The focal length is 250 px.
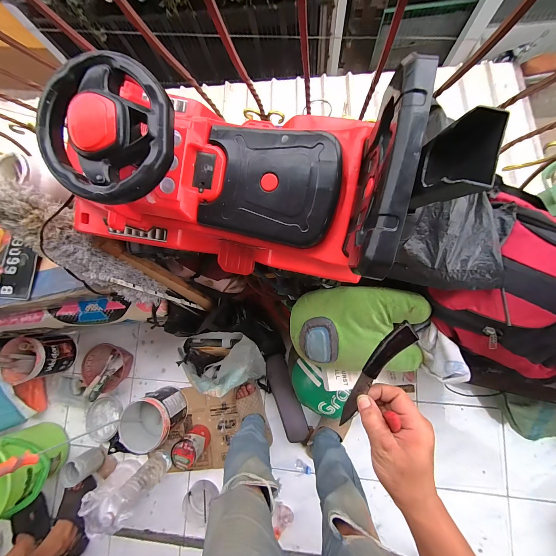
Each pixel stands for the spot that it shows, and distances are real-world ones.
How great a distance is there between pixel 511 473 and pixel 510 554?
0.931 feet

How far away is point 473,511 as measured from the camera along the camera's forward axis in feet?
3.10

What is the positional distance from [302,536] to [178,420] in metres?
0.69

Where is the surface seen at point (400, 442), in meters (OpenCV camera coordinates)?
(0.126, 0.170, 0.256)

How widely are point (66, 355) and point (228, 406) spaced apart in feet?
2.55

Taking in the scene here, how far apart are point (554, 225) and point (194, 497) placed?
57.72 inches

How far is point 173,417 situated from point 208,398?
0.15m

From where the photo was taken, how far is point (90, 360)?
1080mm

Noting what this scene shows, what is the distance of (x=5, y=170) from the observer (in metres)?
0.57

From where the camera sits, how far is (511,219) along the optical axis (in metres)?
0.46

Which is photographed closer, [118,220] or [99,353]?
[118,220]

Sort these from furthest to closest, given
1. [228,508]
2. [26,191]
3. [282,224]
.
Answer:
1. [228,508]
2. [26,191]
3. [282,224]

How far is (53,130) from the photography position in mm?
332

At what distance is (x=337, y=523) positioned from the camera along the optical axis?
1.891 feet

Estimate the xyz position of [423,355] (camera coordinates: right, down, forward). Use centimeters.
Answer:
(35.9, 19.1, 61.0)

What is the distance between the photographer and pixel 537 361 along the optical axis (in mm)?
494

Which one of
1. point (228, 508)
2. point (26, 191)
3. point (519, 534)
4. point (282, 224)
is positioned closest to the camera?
point (282, 224)

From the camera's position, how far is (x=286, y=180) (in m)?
0.41

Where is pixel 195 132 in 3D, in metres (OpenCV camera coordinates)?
(-0.138, -0.245, 0.417)

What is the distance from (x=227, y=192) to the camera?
1.399 ft

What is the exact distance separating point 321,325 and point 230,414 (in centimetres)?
75.3

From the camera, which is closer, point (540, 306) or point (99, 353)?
point (540, 306)

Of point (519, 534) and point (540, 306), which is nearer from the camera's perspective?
point (540, 306)
